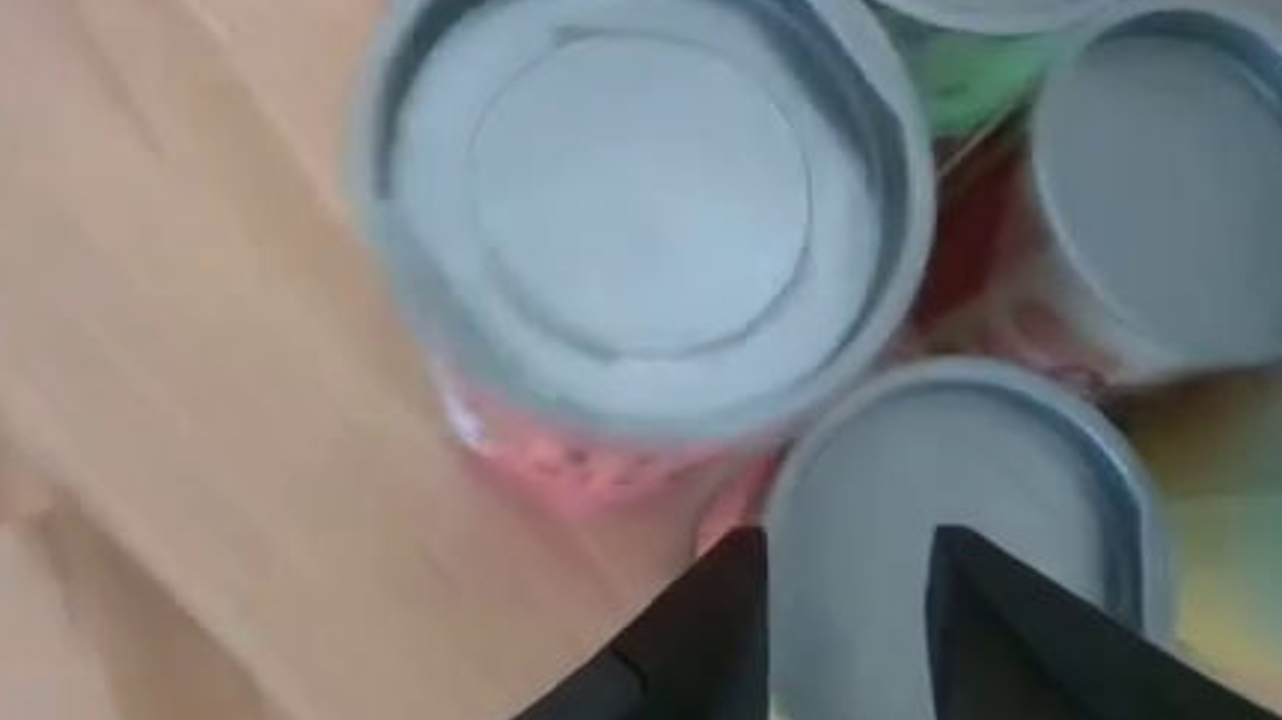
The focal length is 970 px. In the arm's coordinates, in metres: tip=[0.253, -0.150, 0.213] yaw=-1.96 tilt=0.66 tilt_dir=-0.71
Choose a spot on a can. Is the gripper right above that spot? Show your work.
Can: at (643, 159)
Spot straight below the gripper: (714, 610)
Error right in the image ≈ -0.026 m
Error up in the image ≈ 0.048 m
Image right, in the arm's axes = (cos(yaw), sin(yaw)) = (cos(-1.96), sin(-1.96)) = (-0.379, -0.925)
Image up, in the arm's axes = (-sin(yaw), cos(yaw)) = (0.925, -0.379)
Move = error right × image right + error up × image up = -0.026 × (-0.379, -0.925) + 0.048 × (0.925, -0.379) = (0.054, 0.006) m
Target = tip + move = (0.253, -0.150) + (0.054, 0.006) = (0.307, -0.144) m
Length of the move = √(0.054² + 0.006²) = 0.054 m
Lined up (within 0.02 m)? 0.054 ≥ 0.02, so no
